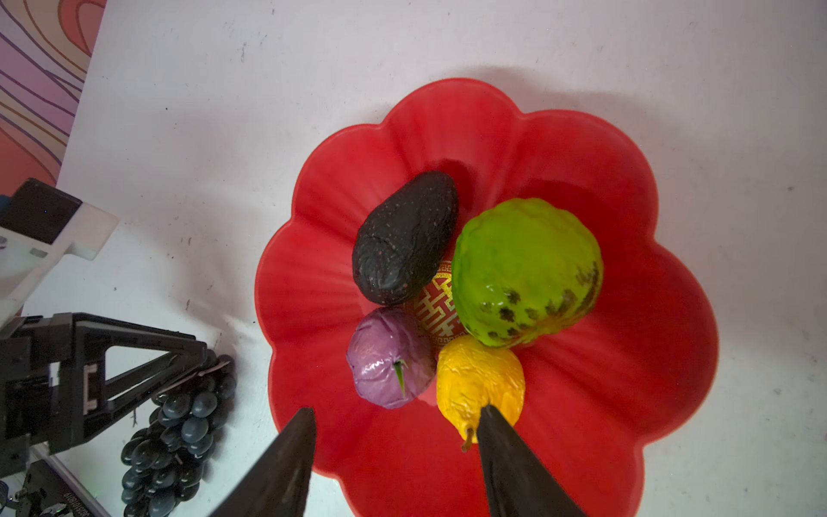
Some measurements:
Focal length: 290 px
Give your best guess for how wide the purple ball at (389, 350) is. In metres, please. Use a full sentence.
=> The purple ball at (389, 350) has a width of 0.052 metres.
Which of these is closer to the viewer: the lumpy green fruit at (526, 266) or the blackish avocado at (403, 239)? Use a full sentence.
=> Looking at the lumpy green fruit at (526, 266) and the blackish avocado at (403, 239), what sits nearer the lens is the lumpy green fruit.
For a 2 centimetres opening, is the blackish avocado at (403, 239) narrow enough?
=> no
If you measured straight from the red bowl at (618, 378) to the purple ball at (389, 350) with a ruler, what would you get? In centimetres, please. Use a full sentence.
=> In the real scene, the red bowl at (618, 378) and the purple ball at (389, 350) are separated by 12.2 centimetres, point to point.
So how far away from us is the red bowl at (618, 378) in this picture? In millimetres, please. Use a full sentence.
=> From where the picture was taken, the red bowl at (618, 378) is about 150 millimetres away.
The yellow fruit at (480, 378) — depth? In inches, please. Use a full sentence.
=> In this image, the depth of the yellow fruit at (480, 378) is roughly 6.2 inches.
